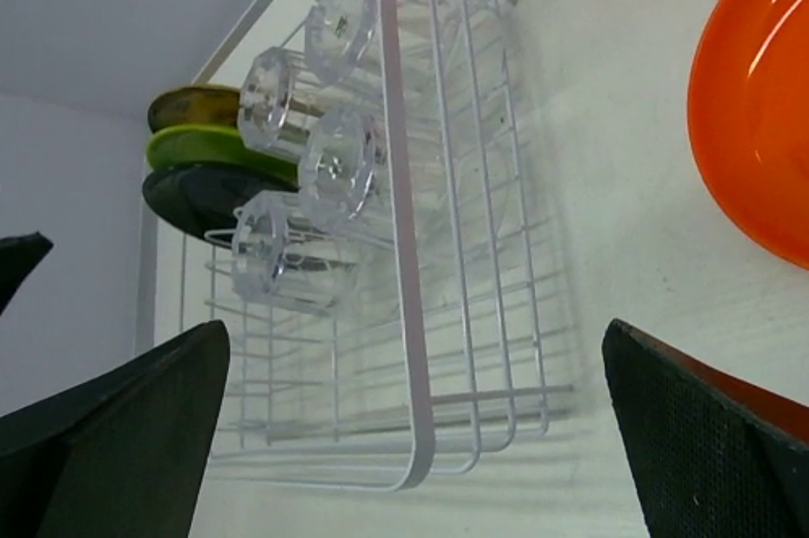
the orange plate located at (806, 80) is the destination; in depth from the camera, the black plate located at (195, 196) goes closer
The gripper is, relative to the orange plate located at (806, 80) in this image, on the left.
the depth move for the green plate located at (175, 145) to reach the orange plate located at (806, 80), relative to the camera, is closer
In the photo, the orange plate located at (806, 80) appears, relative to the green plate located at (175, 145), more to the right.
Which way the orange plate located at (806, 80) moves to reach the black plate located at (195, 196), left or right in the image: left.
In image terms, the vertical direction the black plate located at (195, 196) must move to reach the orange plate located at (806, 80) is up.
